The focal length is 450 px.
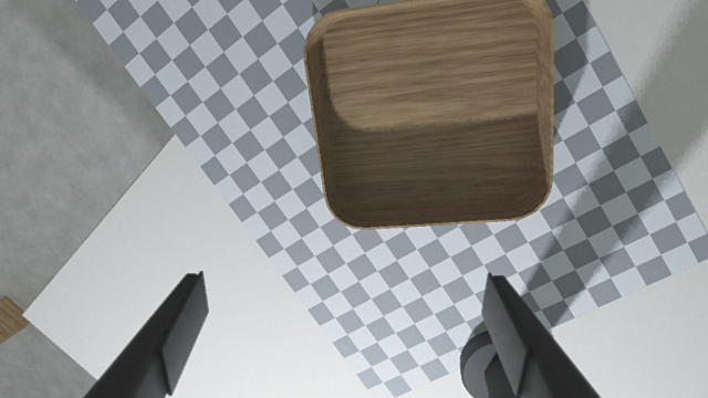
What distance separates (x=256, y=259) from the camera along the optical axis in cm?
50.2

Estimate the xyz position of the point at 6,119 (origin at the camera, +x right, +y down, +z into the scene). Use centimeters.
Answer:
(-107.8, -24.5, 139.2)

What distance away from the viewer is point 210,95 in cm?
45.2

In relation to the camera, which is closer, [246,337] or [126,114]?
[246,337]

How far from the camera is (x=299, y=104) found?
442 mm

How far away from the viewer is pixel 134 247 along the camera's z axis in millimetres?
521

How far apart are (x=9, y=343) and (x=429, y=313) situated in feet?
6.08

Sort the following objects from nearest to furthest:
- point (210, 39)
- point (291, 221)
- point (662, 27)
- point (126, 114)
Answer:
1. point (662, 27)
2. point (210, 39)
3. point (291, 221)
4. point (126, 114)

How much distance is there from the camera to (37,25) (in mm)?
1286

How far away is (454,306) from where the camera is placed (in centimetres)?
48.3

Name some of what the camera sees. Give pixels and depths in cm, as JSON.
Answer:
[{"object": "bin", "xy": [433, 111], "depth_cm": 42.2}]

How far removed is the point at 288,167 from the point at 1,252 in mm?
1597

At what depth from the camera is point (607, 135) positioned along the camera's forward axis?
40.9cm

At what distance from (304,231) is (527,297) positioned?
9.58 inches

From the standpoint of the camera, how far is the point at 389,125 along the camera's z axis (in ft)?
1.42

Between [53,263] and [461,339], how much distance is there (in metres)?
1.55

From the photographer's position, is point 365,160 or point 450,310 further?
point 450,310

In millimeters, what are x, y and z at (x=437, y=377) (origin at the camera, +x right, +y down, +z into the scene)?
(95, 204, 513)
